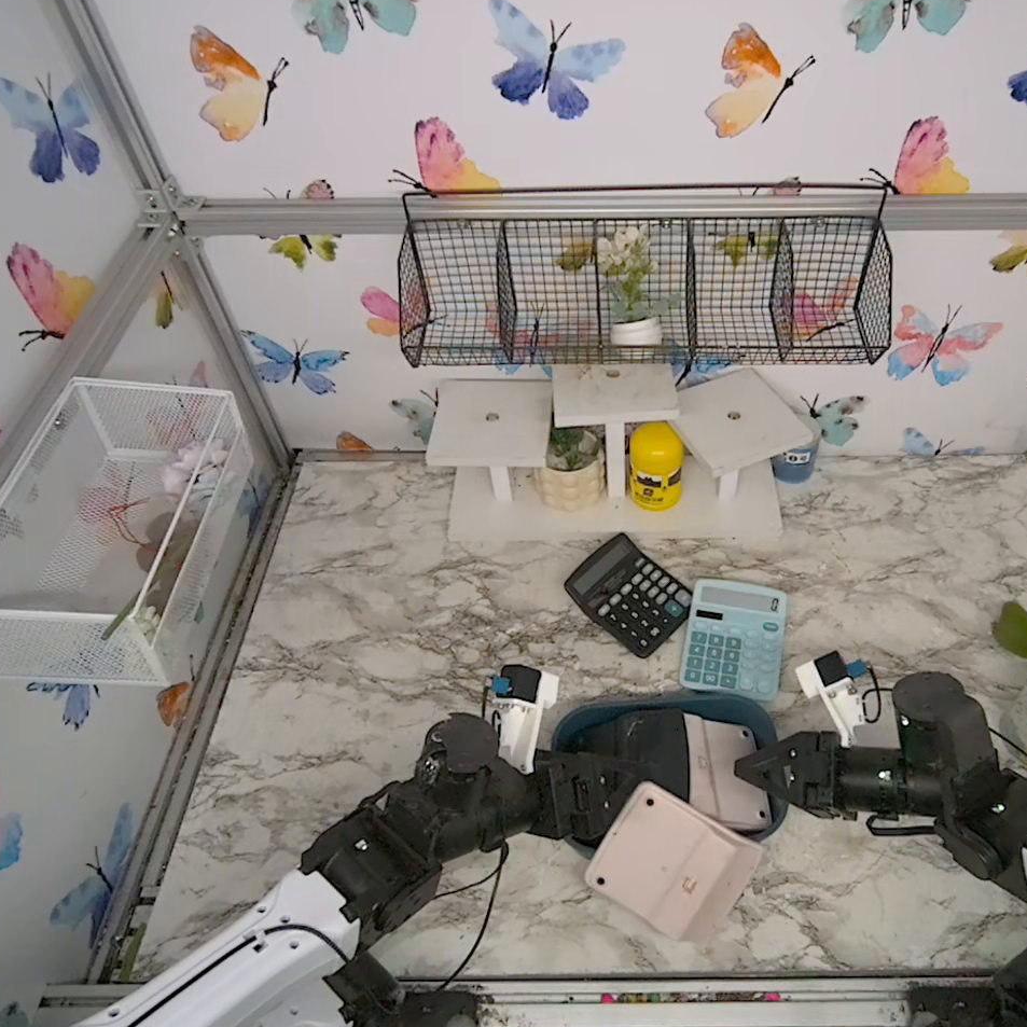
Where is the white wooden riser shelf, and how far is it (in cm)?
(494, 484), 114.0 cm
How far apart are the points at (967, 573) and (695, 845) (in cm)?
56.5
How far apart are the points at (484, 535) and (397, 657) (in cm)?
21.4
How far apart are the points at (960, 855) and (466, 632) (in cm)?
63.1
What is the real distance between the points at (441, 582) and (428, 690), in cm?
16.1
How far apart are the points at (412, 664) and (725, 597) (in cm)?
40.1
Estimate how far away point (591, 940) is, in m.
0.811
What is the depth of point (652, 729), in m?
0.848
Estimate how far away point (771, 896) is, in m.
0.837
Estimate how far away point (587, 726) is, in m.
0.900
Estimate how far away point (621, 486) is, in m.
1.139
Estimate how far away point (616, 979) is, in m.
0.788
